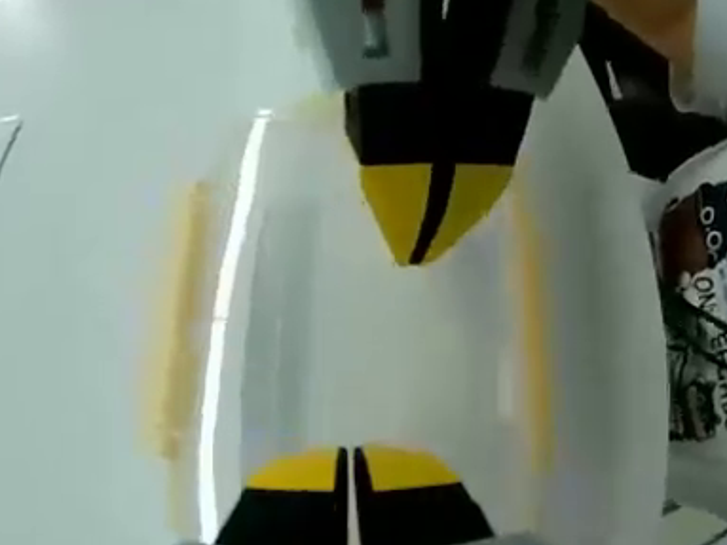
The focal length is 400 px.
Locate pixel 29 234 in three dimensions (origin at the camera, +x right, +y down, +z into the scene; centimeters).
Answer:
(-25.6, -2.7, 22.8)

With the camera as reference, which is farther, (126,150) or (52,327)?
(126,150)

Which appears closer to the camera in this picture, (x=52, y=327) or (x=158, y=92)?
(x=52, y=327)

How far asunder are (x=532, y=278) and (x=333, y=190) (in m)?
0.13

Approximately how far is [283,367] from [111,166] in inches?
7.80

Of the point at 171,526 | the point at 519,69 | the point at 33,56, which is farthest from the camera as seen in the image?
the point at 33,56

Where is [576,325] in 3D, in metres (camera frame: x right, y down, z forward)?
(0.124, 0.031, 0.209)

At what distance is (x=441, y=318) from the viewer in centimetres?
21.1

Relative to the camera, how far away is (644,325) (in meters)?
0.21

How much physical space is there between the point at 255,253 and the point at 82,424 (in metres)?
0.15

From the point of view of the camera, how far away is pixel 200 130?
25.5cm

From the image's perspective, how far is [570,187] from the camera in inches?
9.45

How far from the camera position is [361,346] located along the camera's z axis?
206 mm

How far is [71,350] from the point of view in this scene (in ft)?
0.66

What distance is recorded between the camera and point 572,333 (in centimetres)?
20.8

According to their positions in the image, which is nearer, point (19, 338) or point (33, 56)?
point (19, 338)

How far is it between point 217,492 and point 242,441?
3.3cm

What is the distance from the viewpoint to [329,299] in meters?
0.21

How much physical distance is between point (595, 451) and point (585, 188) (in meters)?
0.17

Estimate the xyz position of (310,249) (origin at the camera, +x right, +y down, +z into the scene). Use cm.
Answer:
(-3.0, -1.3, 22.4)

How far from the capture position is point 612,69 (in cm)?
67.3

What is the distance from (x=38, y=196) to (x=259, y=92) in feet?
0.66

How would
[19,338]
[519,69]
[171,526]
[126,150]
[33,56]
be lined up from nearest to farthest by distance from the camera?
[519,69]
[171,526]
[19,338]
[126,150]
[33,56]
